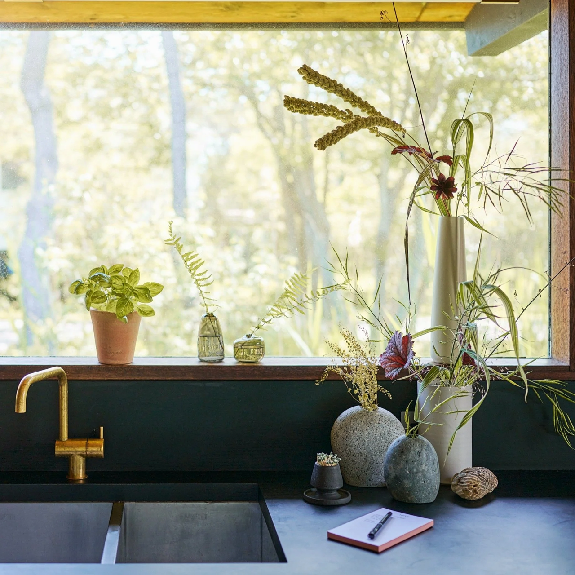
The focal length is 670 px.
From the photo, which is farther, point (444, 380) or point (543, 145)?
point (543, 145)

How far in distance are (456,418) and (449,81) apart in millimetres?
985

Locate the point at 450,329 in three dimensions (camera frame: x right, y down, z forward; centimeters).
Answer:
(40, 10, 165)

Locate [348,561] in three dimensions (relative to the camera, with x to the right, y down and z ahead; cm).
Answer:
(11, 50, 123)

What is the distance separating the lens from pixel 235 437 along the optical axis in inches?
71.3

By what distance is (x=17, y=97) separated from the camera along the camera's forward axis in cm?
194

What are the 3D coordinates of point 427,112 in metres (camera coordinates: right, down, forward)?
(0.41, -0.51, 1.96)

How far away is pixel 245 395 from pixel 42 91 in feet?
3.47

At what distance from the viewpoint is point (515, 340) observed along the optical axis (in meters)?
1.43

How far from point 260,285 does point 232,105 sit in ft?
1.75

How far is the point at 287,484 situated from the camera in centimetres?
168

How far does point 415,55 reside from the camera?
1969 millimetres

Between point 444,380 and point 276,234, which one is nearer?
point 444,380

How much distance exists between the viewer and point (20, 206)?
1.94 meters

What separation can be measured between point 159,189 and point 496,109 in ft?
3.34

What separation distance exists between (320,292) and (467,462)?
2.04 ft

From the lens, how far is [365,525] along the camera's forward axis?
54.0 inches

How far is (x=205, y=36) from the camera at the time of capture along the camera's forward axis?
6.41ft

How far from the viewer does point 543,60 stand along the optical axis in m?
1.97

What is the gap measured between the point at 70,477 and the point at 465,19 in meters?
1.69
